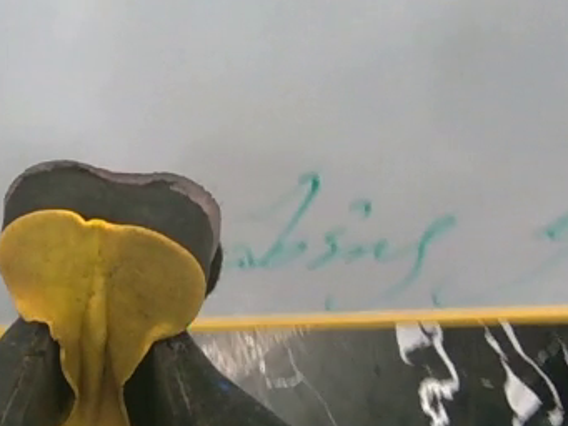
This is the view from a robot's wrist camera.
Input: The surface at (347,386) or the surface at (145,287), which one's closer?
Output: the surface at (145,287)
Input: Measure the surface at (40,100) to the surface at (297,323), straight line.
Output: about 5.2 inches
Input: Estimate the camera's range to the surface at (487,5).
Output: about 6.4 inches
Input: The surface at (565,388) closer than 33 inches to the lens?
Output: yep
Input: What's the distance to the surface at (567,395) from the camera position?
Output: about 14.5 inches
